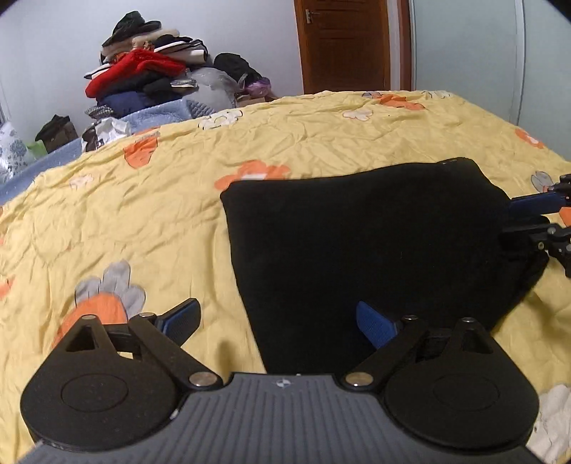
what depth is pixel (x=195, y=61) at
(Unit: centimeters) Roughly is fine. 152 centimeters.
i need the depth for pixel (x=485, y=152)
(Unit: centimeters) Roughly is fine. 32 centimeters.
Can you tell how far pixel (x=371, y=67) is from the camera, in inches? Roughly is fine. 79 inches.
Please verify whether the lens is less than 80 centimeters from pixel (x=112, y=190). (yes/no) Yes.
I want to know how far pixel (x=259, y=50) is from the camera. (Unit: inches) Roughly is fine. 72 inches.
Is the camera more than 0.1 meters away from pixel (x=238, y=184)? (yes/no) Yes.
